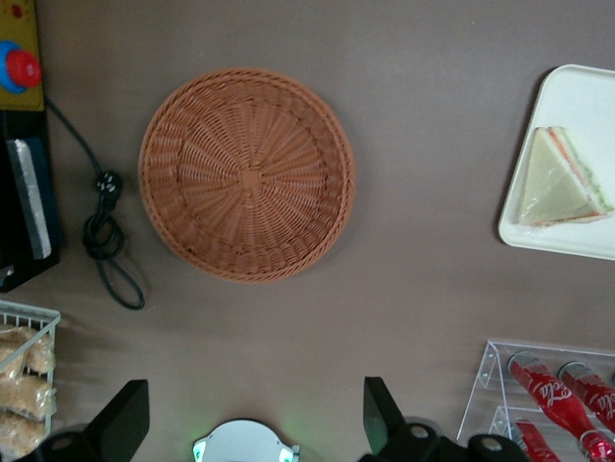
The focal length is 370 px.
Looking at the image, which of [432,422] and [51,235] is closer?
[51,235]

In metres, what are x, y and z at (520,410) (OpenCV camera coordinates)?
(0.374, 0.310, 0.659)

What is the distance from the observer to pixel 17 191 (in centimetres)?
47.1

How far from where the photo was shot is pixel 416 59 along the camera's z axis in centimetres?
51.1

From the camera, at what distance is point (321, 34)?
50.2 centimetres

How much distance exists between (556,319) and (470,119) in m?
0.365

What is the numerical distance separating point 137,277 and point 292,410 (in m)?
0.354

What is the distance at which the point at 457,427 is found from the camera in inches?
26.65

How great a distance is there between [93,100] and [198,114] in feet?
0.517

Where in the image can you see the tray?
(585,106)

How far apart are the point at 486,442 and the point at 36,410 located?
27.78 inches

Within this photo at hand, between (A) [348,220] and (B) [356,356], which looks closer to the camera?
(A) [348,220]

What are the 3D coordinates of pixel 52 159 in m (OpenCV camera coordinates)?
(-0.379, -0.113, 0.544)

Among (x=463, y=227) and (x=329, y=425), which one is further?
(x=329, y=425)

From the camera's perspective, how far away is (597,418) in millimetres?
588

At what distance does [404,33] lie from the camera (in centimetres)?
50.2

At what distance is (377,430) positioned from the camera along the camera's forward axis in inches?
4.92

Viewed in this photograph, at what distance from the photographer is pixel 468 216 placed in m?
0.571
